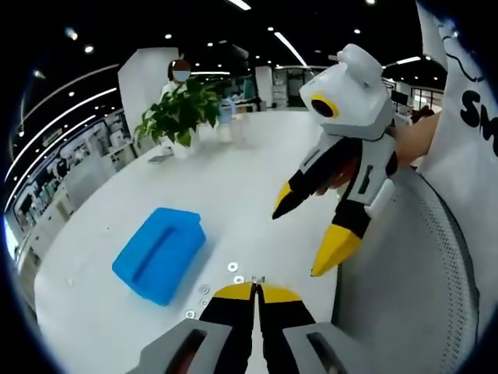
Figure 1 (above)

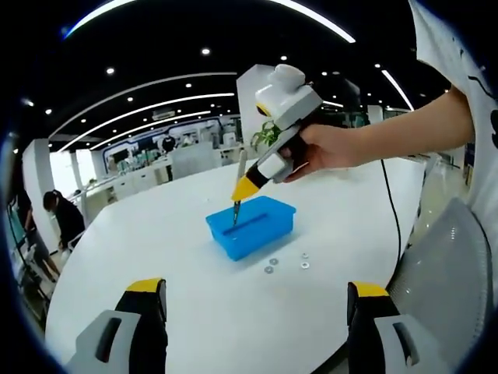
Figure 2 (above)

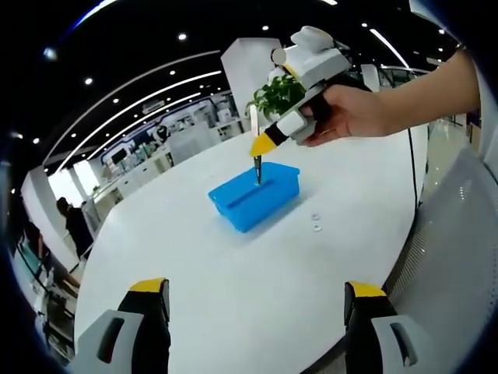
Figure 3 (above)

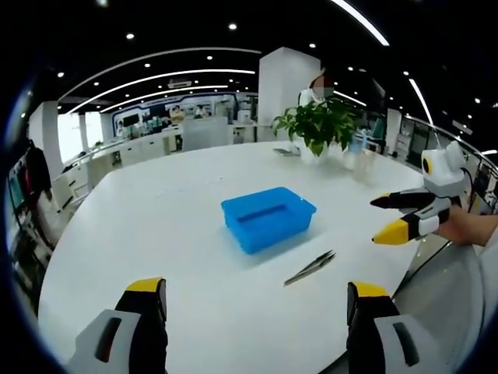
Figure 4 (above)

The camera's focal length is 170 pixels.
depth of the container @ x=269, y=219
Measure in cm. 38.2
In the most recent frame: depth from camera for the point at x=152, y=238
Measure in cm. 31.0
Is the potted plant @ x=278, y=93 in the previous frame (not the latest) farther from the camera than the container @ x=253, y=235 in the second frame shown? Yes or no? yes
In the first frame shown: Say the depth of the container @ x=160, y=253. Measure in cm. 27.1
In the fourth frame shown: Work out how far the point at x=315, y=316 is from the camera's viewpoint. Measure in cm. 18.5
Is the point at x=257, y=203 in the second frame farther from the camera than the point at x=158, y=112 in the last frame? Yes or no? no
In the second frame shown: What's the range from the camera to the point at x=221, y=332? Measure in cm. 16.6
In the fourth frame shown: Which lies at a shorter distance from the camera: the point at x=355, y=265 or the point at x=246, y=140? point at x=355, y=265
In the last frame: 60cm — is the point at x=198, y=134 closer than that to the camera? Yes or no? no
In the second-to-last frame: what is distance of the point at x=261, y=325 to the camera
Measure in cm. 15.5
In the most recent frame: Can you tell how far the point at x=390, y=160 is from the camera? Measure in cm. 112.5
